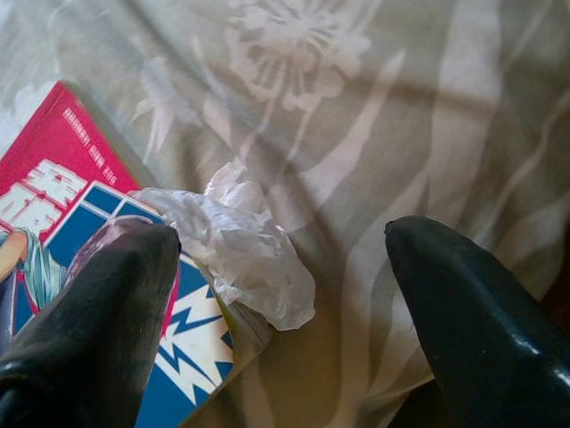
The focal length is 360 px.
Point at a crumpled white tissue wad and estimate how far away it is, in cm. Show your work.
Position in the image: (241, 245)
Edges: (205, 270), (271, 214)
Apparent size = √((271 − 205)² + (270 − 214)²) = 87 px
Physical size ≈ 3.2 cm
Depth = focal length × physical size ÷ apparent size = 360 × 3.2 ÷ 87 = 13.2 cm
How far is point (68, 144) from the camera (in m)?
0.154
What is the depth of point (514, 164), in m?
0.124
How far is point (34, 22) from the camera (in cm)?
17.8
